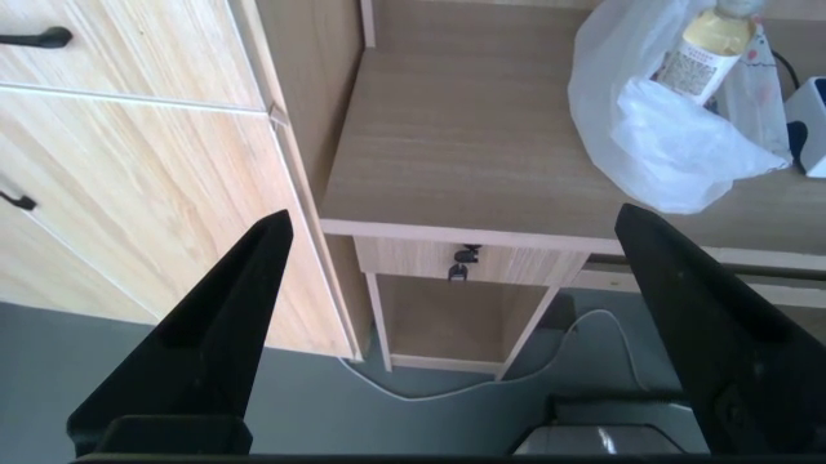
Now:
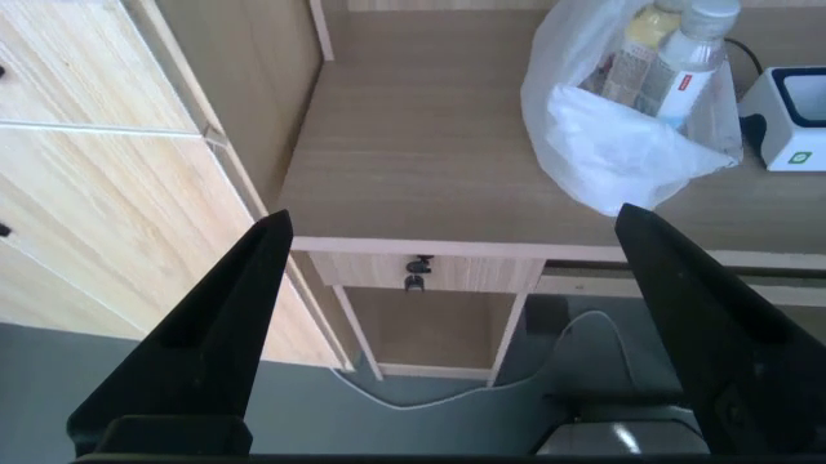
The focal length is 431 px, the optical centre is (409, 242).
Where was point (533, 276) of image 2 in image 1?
[573, 270]
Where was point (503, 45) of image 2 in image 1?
[544, 42]
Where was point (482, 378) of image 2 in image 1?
[491, 372]
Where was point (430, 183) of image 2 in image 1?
[481, 174]
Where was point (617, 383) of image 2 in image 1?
[622, 380]
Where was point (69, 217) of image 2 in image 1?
[102, 192]
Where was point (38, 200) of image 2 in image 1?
[73, 174]
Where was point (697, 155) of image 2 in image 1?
[755, 155]
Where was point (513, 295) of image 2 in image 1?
[544, 289]
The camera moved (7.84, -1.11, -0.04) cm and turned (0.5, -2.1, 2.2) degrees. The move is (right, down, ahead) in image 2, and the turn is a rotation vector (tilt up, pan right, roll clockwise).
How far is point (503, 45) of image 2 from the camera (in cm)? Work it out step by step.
Match in image 1: (544, 42)
Lens distortion: small
With the camera's turn undone = (544, 42) rotated by (-0.5, 2.1, -2.2) degrees = (553, 39)
Disparity in x = 553 - 503 = 50 px
Pixels from centre = 553 - 409 = 144 px
Depth = (focal length · move right - pixels from centre · move ahead) / disparity = (431 · 7.84 - 144 · (-0.04)) / 50 = (3379.04 - (-5.76)) / 50 = 3384.8 / 50 = 67.7 cm
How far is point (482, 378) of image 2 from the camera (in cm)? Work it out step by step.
Match in image 1: (491, 372)
Lens distortion: small
With the camera's turn undone = (491, 372) rotated by (-0.5, 2.1, -2.2) degrees = (513, 374)
Disparity in x = 513 - 482 = 31 px
Pixels from centre = 513 - 409 = 104 px
Depth = (focal length · move right - pixels from centre · move ahead) / disparity = (431 · 7.84 - 104 · (-0.04)) / 31 = (3379.04 - (-4.16)) / 31 = 3383.2 / 31 = 109.1 cm
